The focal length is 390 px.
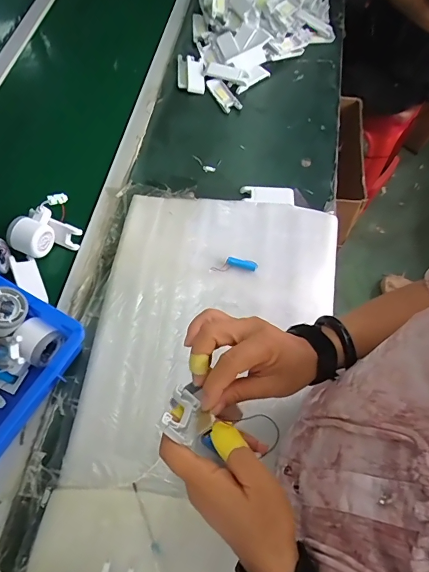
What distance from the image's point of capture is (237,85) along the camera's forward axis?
0.872 metres

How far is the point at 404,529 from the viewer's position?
0.246 meters

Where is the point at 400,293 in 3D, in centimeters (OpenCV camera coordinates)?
(20.0, 0.8, 42.2)

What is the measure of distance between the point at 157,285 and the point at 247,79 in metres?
0.536

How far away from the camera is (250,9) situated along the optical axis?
913mm

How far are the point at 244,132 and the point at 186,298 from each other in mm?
395

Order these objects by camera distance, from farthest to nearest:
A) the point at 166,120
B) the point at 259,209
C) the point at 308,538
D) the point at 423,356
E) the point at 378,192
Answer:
the point at 378,192 → the point at 166,120 → the point at 259,209 → the point at 308,538 → the point at 423,356

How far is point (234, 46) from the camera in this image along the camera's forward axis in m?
0.893

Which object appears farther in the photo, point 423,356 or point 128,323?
point 128,323

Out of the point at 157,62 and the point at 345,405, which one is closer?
the point at 345,405

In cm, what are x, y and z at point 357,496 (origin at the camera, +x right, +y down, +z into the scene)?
(10.1, 14.8, 27.7)

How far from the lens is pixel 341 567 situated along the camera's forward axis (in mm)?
267

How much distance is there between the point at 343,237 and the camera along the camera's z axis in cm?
109.8

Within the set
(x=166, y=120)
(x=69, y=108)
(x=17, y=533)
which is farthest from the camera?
(x=69, y=108)

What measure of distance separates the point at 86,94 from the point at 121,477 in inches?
33.08

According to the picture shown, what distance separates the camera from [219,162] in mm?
788

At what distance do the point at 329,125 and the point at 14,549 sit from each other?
893mm

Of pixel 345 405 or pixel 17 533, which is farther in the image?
pixel 17 533

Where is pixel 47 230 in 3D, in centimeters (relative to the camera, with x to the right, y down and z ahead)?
(-27.7, -9.3, 65.2)

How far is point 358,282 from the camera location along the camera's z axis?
5.376ft

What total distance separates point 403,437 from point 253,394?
0.381ft

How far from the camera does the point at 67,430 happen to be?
55.2 centimetres
